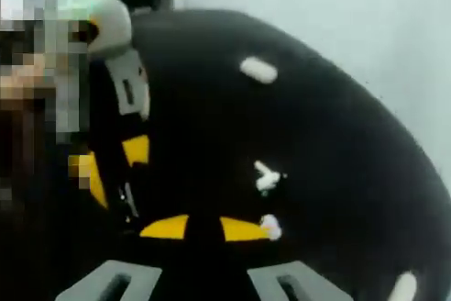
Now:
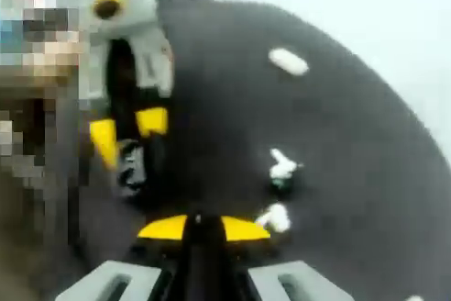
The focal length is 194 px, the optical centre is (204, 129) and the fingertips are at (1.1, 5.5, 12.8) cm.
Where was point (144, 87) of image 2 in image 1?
[125, 114]
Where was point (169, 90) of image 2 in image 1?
[148, 114]
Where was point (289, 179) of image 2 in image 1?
[275, 189]
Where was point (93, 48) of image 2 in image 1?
[71, 72]
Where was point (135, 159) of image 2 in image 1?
[127, 195]
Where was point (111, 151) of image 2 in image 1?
[98, 186]
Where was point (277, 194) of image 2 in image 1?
[265, 203]
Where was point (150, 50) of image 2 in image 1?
[129, 74]
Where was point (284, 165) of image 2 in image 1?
[269, 177]
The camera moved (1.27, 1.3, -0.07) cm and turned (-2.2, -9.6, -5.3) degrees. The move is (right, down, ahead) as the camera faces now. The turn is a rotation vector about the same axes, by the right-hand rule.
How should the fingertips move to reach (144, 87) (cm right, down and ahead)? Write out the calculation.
In image 1: (125, 114)
Lens distortion: too large to triangulate
Estimated depth: about 15.5 cm
Right of the camera: about -5.1 cm
Down from the camera: about -3.5 cm
From the fingertips = (right, down, depth) - fingertips = (-5.1, -3.5, 15.5) - (1.1, 5.5, 12.8) = (-6.2, -9.0, 2.7) cm
Between the fingers? no
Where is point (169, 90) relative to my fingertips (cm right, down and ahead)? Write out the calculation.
In image 1: (148, 114)
Lens distortion: small
With the camera's turn undone = (148, 114) rotated by (2.2, 9.6, 5.3) degrees = (184, 104)
Shift in x = 184 - 169 = 15 px
Pixels from centre = 184 - 204 = -20 px
Depth = (focal length * move right - pixels from centre * move ahead) / shift = (194 * 1.27 - (-20) * (-0.07)) / 15 = (246.38 - 1.4) / 15 = 244.98 / 15 = 16.3 cm
Right of the camera: about -3.1 cm
Down from the camera: about -3.4 cm
From the fingertips = (right, down, depth) - fingertips = (-3.1, -3.4, 16.3) - (1.1, 5.5, 12.8) = (-4.2, -8.9, 3.5) cm
Between the fingers? no
